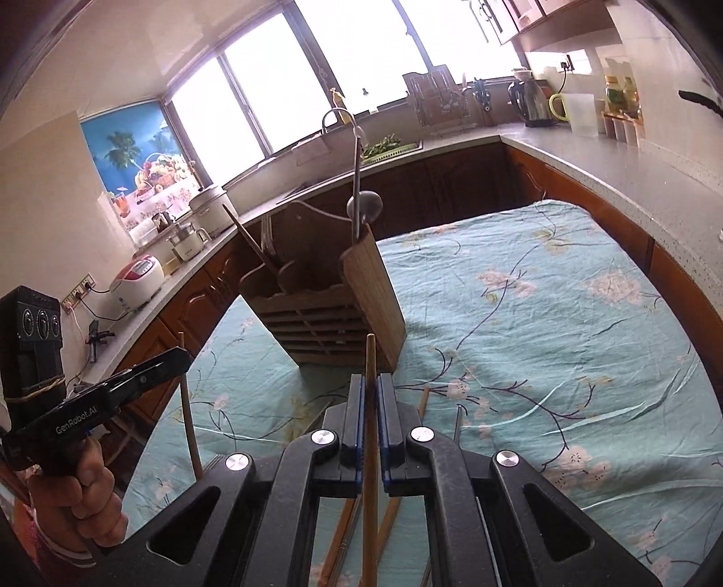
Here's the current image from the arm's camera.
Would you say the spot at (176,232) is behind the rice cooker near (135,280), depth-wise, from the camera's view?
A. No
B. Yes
B. Yes
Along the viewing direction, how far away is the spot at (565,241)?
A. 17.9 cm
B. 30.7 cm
B. 30.7 cm
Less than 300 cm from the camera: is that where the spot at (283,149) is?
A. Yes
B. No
A. Yes
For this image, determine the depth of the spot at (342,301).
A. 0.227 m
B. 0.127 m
A. 0.227 m
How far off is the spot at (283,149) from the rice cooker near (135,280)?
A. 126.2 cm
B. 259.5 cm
A. 126.2 cm
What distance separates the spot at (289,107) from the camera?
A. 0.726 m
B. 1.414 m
B. 1.414 m
